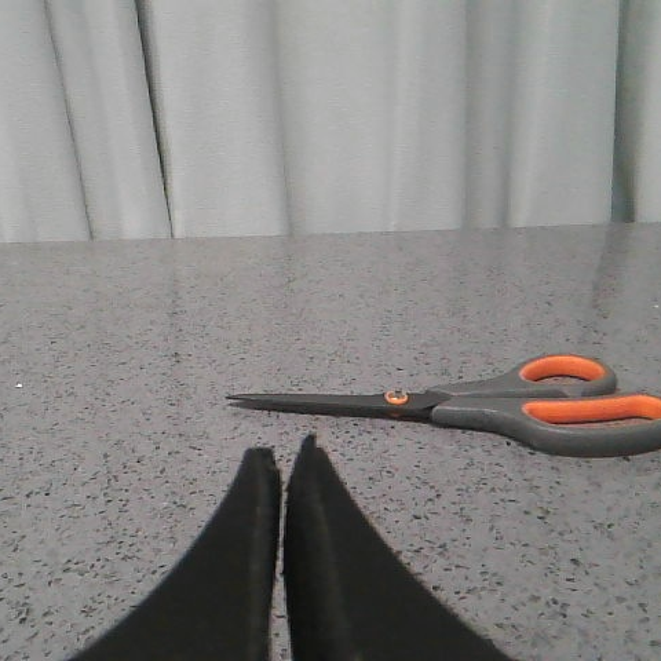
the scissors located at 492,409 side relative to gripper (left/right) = right
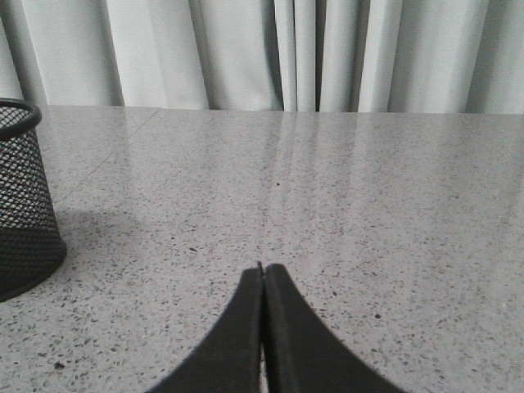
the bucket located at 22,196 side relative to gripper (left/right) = left
